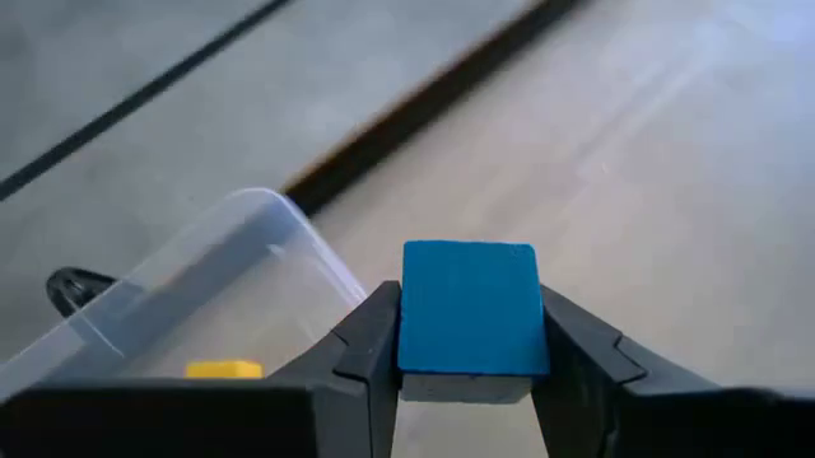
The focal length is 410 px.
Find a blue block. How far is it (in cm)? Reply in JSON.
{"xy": [471, 328], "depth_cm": 8.2}
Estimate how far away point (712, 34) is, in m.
0.313
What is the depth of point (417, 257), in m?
0.089
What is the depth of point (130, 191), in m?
1.308
